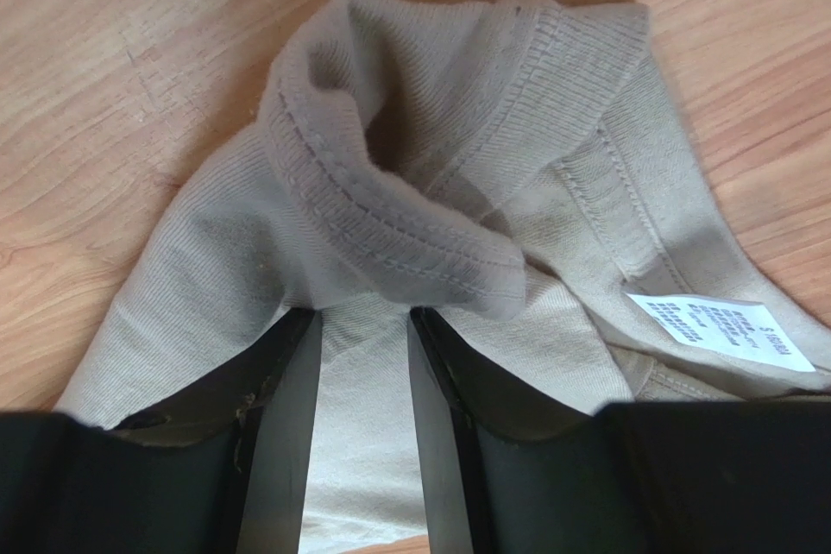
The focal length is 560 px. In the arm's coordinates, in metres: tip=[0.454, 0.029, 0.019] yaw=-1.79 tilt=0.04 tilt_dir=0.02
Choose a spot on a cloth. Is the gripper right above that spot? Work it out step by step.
Cloth: at (457, 175)
Where the gripper would land: (358, 305)
Gap right in the picture ≈ 0.021 m
Gap up in the picture ≈ 0.050 m
Picture right, in the arm's axes = (cos(yaw), sin(yaw)) = (cos(-1.79), sin(-1.79)) = (-0.217, -0.976)
Picture up, in the arm's axes = (-sin(yaw), cos(yaw)) = (0.976, -0.217)
Move = gap right × picture right + gap up × picture up = 0.021 × (-0.217, -0.976) + 0.050 × (0.976, -0.217) = (0.044, -0.031) m
Goal = tip + move = (0.454, 0.029) + (0.044, -0.031) = (0.498, -0.002) m
Distance to move = √(0.044² + (-0.031)²) = 0.054 m
Lined up (within 0.02 m)? 0.054 ≥ 0.02, so no
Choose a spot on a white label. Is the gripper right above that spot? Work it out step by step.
White label: at (726, 326)
Where the gripper would land: (358, 305)
Gap right in the picture ≈ 0.100 m
Gap up in the picture ≈ -0.006 m
Picture right, in the arm's axes = (cos(yaw), sin(yaw)) = (cos(-1.79), sin(-1.79)) = (-0.217, -0.976)
Picture up, in the arm's axes = (-sin(yaw), cos(yaw)) = (0.976, -0.217)
Move = gap right × picture right + gap up × picture up = 0.100 × (-0.217, -0.976) + (-0.006) × (0.976, -0.217) = (-0.028, -0.096) m
Goal = tip + move = (0.454, 0.029) + (-0.028, -0.096) = (0.426, -0.067) m
Distance to move = √((-0.028)² + (-0.096)²) = 0.100 m
Lined up (within 0.02 m)? 0.100 ≥ 0.02, so no
